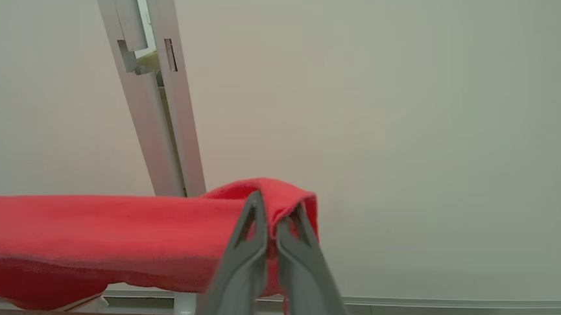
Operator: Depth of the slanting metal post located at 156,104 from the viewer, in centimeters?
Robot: 38.3 cm
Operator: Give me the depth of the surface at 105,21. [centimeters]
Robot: 33.8 cm
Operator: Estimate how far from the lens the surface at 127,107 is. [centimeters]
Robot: 38.3 cm
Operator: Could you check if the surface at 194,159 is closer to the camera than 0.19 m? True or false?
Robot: false
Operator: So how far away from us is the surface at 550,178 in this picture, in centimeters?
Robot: 42.2 cm
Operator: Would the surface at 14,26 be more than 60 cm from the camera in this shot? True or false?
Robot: false
